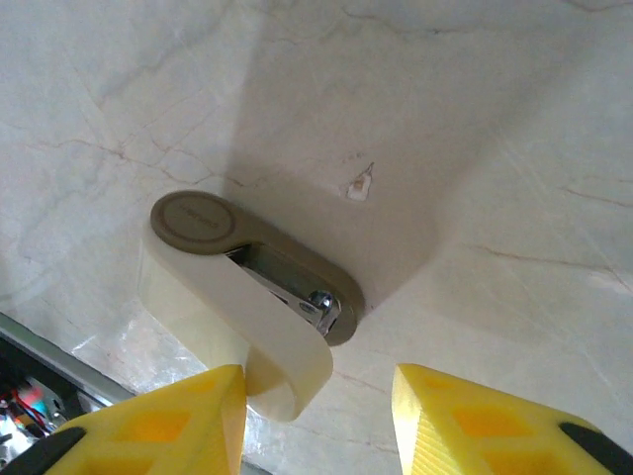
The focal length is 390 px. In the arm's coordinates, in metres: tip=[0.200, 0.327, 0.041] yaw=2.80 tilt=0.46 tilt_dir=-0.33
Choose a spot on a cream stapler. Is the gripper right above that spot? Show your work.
Cream stapler: pixel (228, 328)
Spot straight below the gripper: (318, 385)
Gap right in the picture ≈ -0.018 m
Gap up in the picture ≈ 0.016 m
Picture right, in the arm's axes = (cos(yaw), sin(yaw)) = (cos(2.80), sin(2.80)) = (-0.942, 0.335)
Picture up, in the arm's axes = (-sin(yaw), cos(yaw)) = (-0.335, -0.942)
Move = gap right × picture right + gap up × picture up = -0.018 × (-0.942, 0.335) + 0.016 × (-0.335, -0.942) = (0.012, -0.021) m
New position = tip + move = (0.200, 0.327) + (0.012, -0.021) = (0.212, 0.306) m
Length of the move = √(0.012² + (-0.021)²) = 0.024 m
Lined up (within 0.02 m)? 0.024 ≥ 0.02, so no
